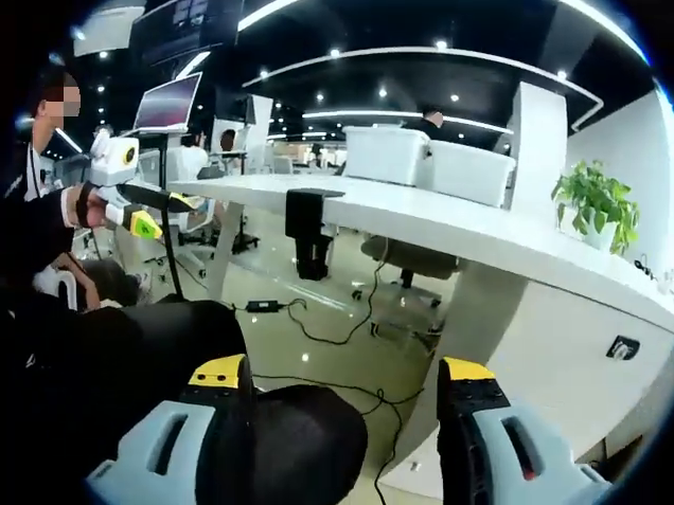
(1) Calculate the distance from point (x=354, y=202) to point (x=373, y=363).
a) 36 in
b) 77 in
c) 165 in
d) 355 in
Solution: a
(2) Which of these is closer to the viewer: point (x=354, y=202) or point (x=440, y=192)?
a) point (x=440, y=192)
b) point (x=354, y=202)
Solution: b
(3) Looking at this photo, would you say point (x=196, y=248) is nearer to the camera than point (x=393, y=134)?
a) Yes
b) No
Solution: b
(4) Point (x=320, y=367): less than 20 in from camera?
a) No
b) Yes
Solution: a
(5) point (x=529, y=291) vs point (x=373, y=363), which is further away
a) point (x=373, y=363)
b) point (x=529, y=291)
Solution: a
(6) distance from point (x=320, y=367) to point (x=529, y=291)?
a) 16 in
b) 35 in
c) 7 in
Solution: b
